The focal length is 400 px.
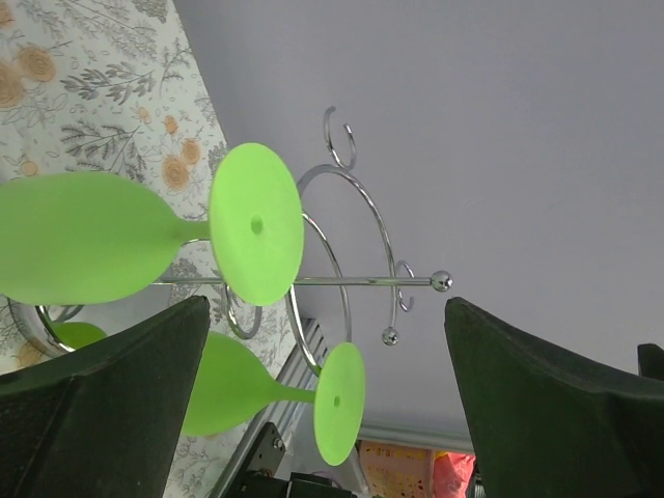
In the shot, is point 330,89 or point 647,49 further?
point 330,89

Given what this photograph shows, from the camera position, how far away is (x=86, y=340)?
34.3 centimetres

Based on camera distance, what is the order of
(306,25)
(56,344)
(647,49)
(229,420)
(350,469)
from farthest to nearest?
(350,469)
(306,25)
(647,49)
(56,344)
(229,420)

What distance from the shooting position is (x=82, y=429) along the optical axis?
76 millimetres

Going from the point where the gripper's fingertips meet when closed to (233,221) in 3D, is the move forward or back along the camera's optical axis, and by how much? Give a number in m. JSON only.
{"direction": "forward", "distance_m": 0.022}

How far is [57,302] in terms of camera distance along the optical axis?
22.9 centimetres

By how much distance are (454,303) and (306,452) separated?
66.1 centimetres

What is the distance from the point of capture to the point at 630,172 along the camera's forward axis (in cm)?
46.9

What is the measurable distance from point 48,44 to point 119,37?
81 mm

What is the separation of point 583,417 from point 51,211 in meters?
0.239

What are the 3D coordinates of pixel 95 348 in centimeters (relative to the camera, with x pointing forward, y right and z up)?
(9.6, -5.7, -2.3)

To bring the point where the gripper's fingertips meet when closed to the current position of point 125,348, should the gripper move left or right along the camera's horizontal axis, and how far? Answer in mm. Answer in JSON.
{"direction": "left", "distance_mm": 46}

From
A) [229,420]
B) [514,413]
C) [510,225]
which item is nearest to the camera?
[514,413]

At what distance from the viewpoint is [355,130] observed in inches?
21.67

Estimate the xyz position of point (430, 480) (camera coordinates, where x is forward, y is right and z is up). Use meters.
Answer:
(0.840, 0.200, -0.476)

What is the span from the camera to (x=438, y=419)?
807 mm

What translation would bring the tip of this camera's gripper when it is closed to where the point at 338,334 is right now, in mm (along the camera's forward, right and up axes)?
(626, 12, -135)

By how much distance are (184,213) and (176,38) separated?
20.8 centimetres

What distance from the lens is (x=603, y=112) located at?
0.447 m

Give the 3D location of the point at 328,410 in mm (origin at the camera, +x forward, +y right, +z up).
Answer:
(247, -4, -96)

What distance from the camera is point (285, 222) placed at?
0.209 metres

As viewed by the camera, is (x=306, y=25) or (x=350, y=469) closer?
(x=306, y=25)

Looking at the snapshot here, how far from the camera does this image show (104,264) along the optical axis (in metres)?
0.207

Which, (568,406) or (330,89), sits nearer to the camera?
(568,406)

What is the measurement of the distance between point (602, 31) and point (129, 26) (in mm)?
489

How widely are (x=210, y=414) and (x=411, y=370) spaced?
0.543 meters

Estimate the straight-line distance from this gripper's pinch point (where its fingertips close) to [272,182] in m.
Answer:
0.077
